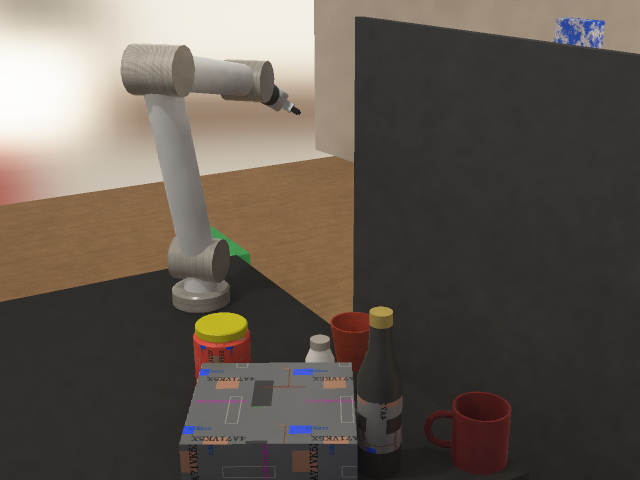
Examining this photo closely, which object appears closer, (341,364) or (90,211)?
(341,364)

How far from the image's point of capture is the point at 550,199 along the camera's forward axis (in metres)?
1.45

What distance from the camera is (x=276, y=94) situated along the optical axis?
1.87 m

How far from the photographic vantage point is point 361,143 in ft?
6.42

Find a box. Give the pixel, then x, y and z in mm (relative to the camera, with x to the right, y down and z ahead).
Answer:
[271, 423], at (-62, 235, 1071)

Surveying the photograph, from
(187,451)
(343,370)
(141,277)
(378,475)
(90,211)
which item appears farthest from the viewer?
(90,211)

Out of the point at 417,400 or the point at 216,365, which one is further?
the point at 417,400

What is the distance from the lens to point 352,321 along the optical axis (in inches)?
55.99

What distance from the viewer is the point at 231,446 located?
103.0 centimetres

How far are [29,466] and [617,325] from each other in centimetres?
92.7

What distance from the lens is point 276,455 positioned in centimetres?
103.4

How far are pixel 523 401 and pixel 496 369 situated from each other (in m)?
0.09

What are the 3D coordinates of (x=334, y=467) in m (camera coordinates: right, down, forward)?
(0.018, 0.283, 1.040)

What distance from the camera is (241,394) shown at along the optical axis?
1140 millimetres

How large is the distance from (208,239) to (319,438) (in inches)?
24.80

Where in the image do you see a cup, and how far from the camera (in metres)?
(351, 341), 1.356 metres

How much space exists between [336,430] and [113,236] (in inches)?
153.00

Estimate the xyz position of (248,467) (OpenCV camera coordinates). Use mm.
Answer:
(-89, 283, 1040)

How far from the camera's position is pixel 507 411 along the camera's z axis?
44.55 inches
